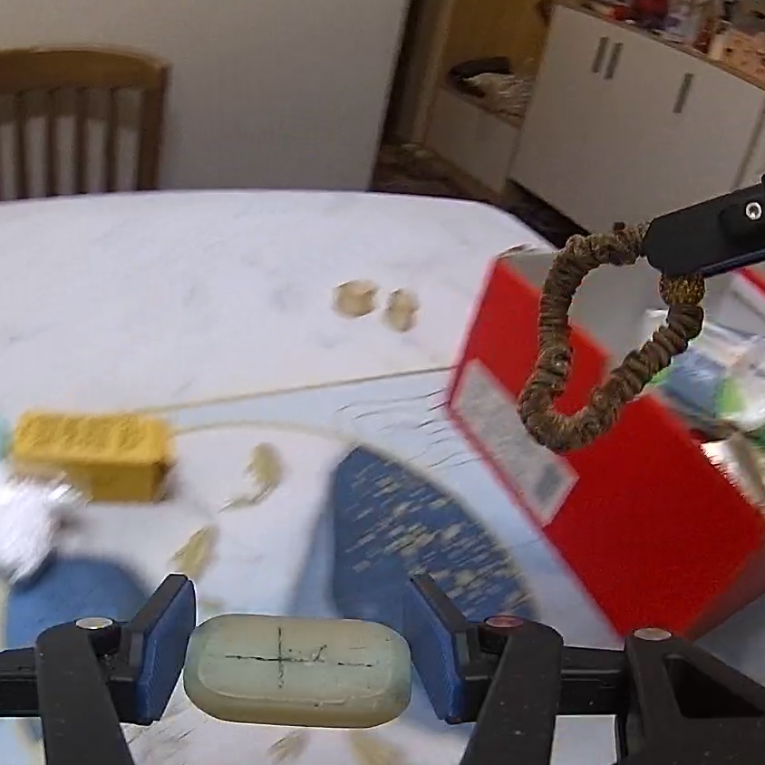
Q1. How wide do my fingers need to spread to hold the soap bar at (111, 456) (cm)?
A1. 4.1 cm.

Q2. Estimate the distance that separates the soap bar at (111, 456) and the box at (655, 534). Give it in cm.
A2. 25.4 cm.

